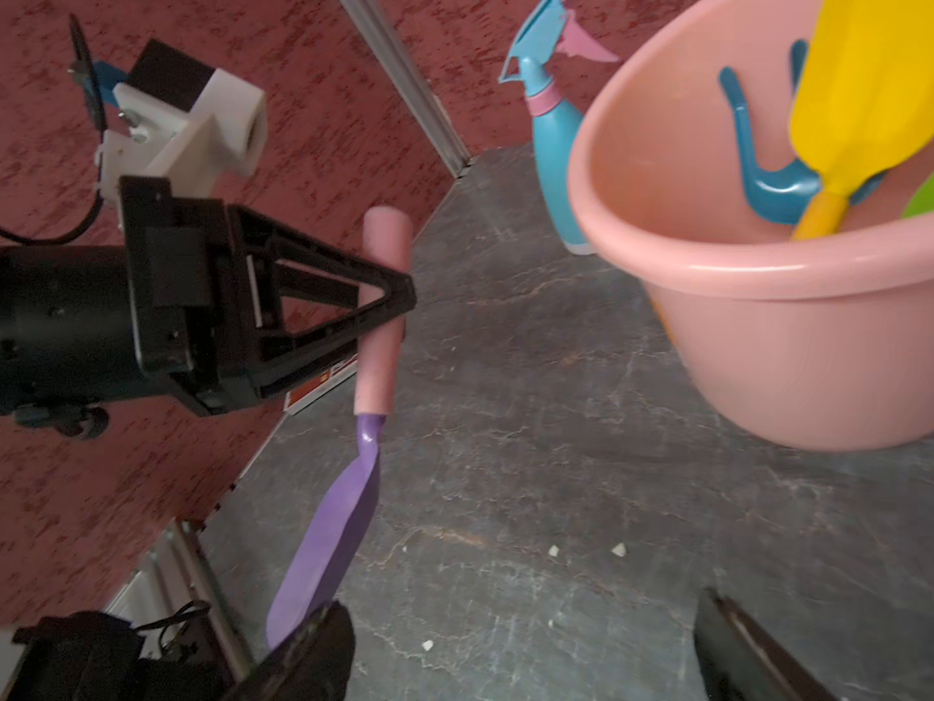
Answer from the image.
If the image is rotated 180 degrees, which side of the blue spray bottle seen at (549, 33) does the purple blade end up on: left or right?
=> Right
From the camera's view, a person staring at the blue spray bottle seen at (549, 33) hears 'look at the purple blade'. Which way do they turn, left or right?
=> Left
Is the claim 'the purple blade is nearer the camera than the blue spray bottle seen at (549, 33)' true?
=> Yes
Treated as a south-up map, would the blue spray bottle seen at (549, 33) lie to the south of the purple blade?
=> Yes
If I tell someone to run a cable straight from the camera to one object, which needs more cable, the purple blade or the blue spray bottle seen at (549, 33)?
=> The blue spray bottle
